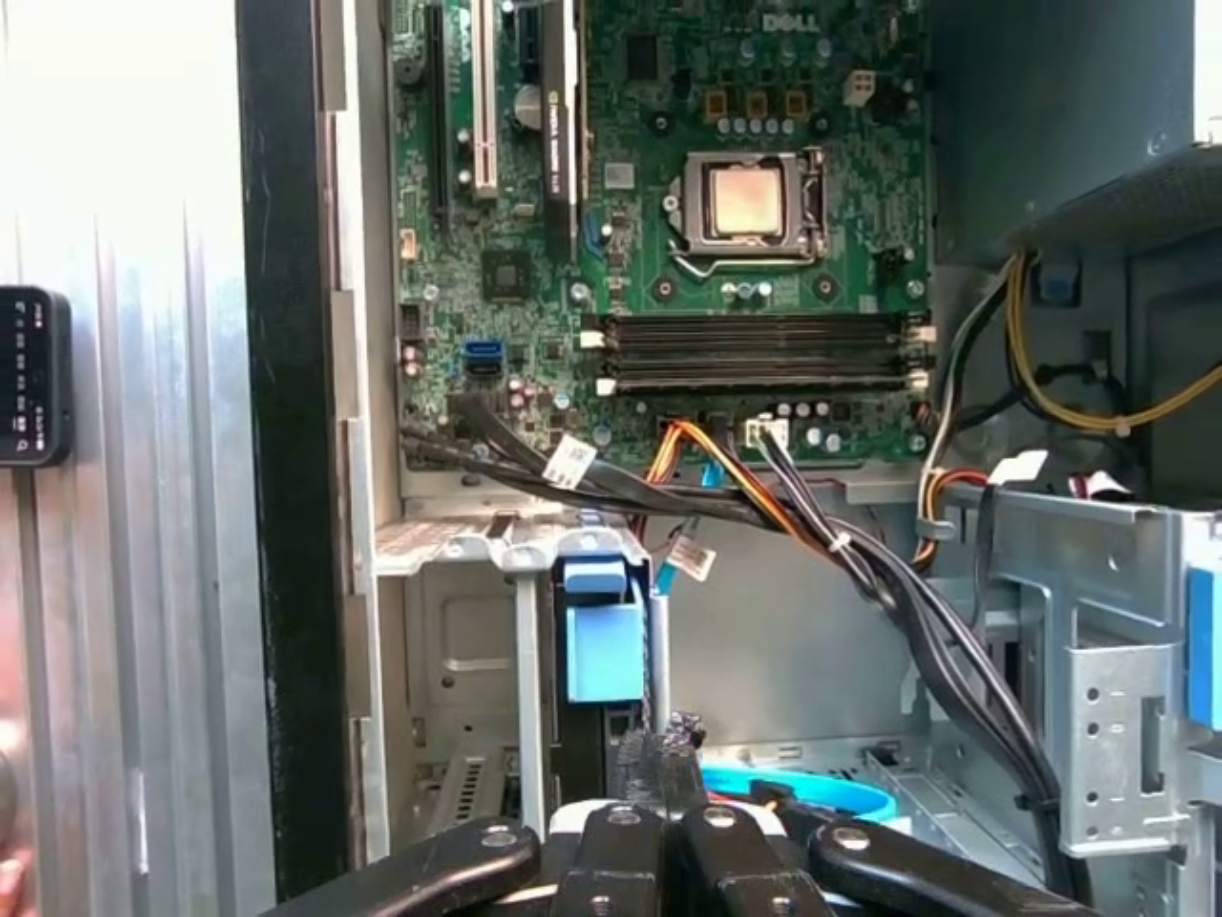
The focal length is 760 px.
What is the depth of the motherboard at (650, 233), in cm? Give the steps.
Real size ≈ 24.2 cm
Edge pixels: (400, 233), (925, 233)
Apparent size = 925 - 400 = 525 px
Distance = focal length * real size / apparent size = 760 * 24.2 / 525 = 35.0 cm
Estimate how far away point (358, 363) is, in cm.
18.9
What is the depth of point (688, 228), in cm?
34.1
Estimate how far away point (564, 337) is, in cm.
34.2
